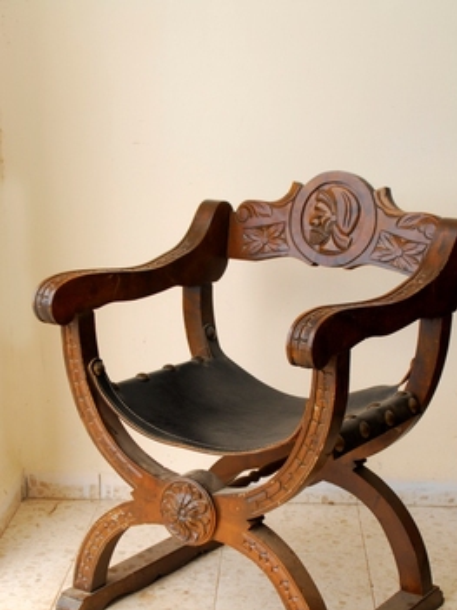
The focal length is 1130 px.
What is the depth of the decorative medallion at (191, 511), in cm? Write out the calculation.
Edge pixels: (188, 475), (188, 545)
True size ~ 12.7 cm
Size in pixels = 545 - 475 = 70 px
Distance from the camera = focal length * true size / size in pixels = 1130 * 12.7 / 70 = 205.0 cm
